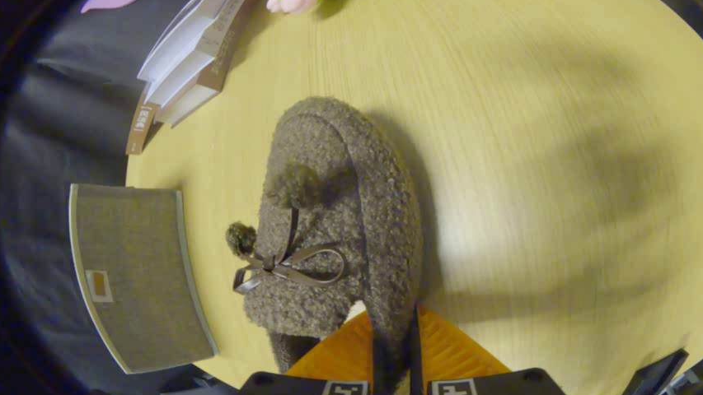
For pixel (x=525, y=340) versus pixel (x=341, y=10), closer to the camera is pixel (x=525, y=340).
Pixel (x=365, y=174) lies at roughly 0.126 meters from the camera.
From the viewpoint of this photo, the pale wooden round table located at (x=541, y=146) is 0.130 meters away.
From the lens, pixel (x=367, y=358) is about 0.090 meters away.
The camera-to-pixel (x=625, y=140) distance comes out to 0.099 meters.
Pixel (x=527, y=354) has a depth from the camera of 0.115 meters.
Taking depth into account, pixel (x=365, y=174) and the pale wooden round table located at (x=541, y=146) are 0.108 meters apart.
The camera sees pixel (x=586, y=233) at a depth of 0.110 meters.
